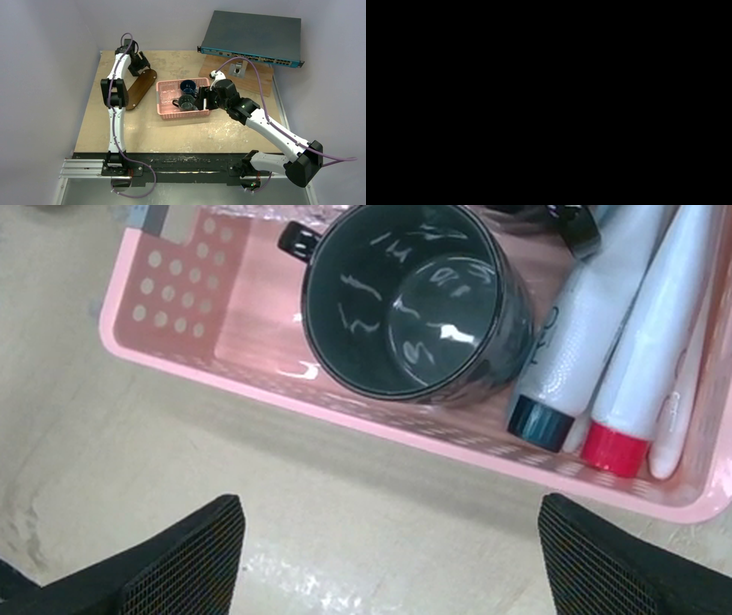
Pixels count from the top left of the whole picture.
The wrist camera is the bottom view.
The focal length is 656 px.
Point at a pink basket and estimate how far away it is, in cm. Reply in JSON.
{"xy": [354, 411], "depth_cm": 29.7}
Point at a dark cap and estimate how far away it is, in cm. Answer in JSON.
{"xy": [539, 423], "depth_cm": 29.6}
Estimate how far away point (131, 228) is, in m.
0.332
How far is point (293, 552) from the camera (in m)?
0.366
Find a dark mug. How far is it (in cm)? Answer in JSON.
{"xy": [407, 294], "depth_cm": 34.9}
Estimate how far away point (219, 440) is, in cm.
39.3
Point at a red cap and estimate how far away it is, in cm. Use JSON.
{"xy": [615, 451], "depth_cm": 29.1}
